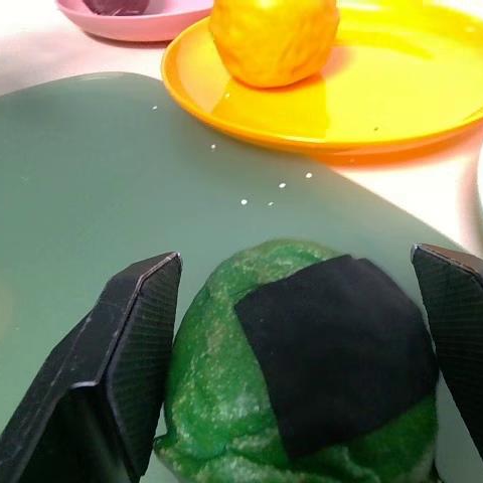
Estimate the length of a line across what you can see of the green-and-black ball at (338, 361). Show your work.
Real span: about 5.0 cm
Endpoints: (172, 361), (432, 361)
Span in pixels = 432 - 172 = 260 px
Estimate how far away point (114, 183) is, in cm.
18.0
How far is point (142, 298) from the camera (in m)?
0.074
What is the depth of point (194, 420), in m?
0.069
